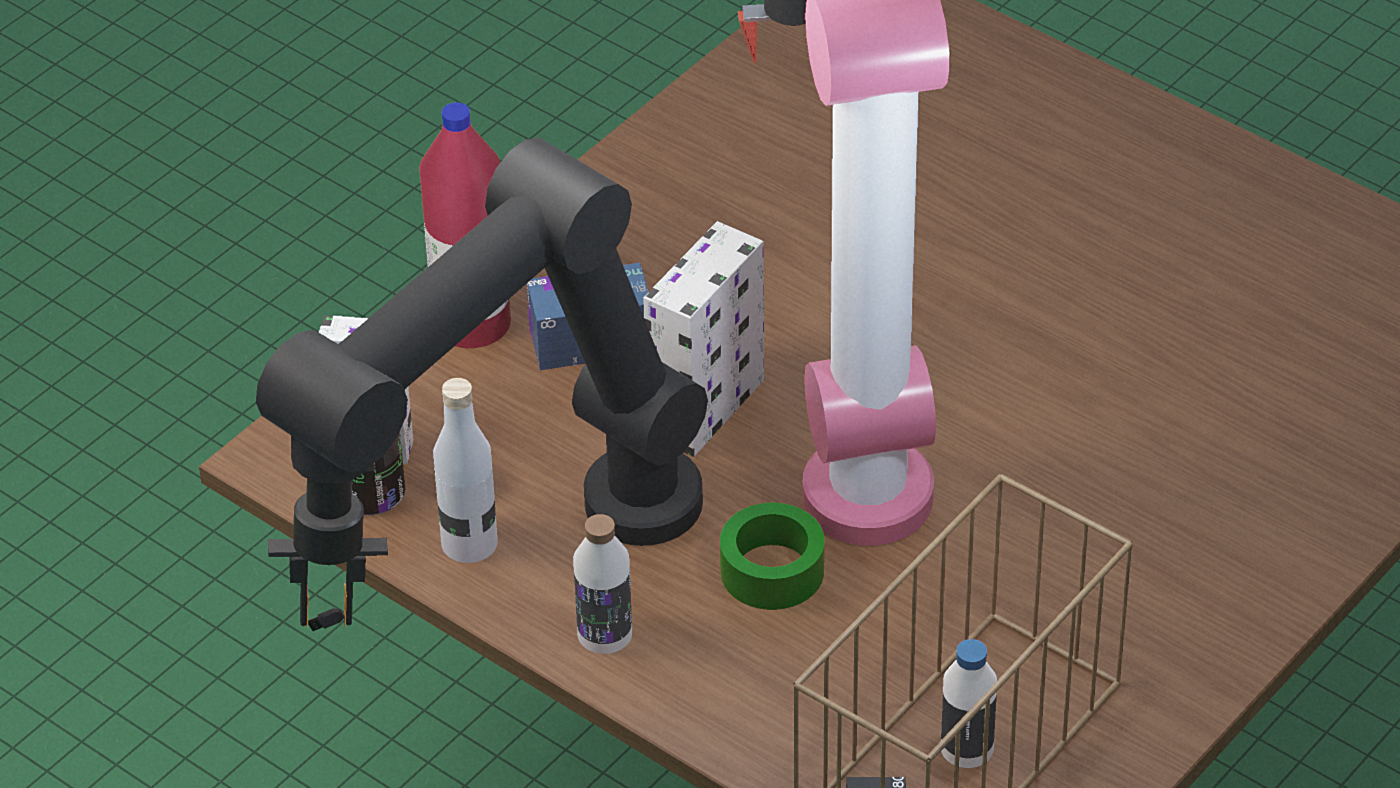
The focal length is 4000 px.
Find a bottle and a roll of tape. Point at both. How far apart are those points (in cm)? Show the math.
Bottle: pixel (464, 479), depth ~ 415.4 cm
Roll of tape: pixel (767, 532), depth ~ 424.0 cm
Difference in the image plane ~ 32.2 cm
Depth difference = 424.0 - 415.4 = 8.6 cm
Distance = sqrt(difference in the image plane**2 + depth difference**2) = sqrt(32.2**2 + 8.6**2) = 33.3 cm
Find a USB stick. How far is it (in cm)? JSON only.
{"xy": [326, 619], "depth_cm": 391.6}
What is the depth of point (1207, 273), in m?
4.544
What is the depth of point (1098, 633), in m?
3.989
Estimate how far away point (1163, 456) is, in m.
4.339
